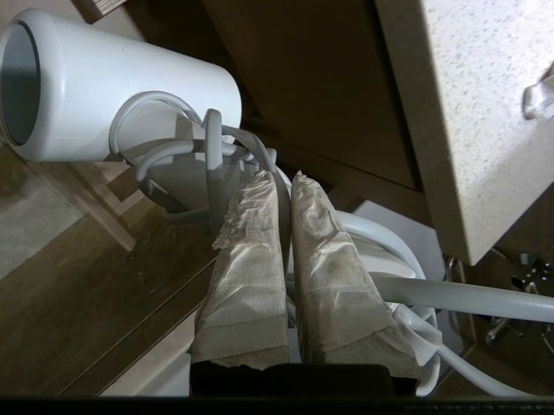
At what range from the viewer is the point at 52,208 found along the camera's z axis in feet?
2.984

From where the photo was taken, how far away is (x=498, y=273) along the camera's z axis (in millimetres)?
854

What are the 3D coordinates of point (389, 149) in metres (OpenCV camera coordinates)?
(0.120, -0.063, 0.407)

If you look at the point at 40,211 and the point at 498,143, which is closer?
the point at 498,143

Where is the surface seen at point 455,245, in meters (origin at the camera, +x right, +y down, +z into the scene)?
(0.194, 0.042, 0.414)

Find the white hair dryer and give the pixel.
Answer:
[111,87]

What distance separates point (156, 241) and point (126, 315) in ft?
0.558

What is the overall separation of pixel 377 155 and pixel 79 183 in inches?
17.48

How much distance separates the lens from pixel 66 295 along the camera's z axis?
726 millimetres

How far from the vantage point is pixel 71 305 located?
69.7cm

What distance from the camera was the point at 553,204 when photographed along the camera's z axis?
632mm

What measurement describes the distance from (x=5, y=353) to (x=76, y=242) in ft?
0.917

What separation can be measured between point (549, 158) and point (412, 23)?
274 mm

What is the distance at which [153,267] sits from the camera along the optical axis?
2.249 ft

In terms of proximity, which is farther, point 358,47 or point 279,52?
point 279,52

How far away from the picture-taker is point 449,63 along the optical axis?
0.288m

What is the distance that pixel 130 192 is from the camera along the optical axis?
0.729 metres

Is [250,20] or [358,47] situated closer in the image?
[358,47]
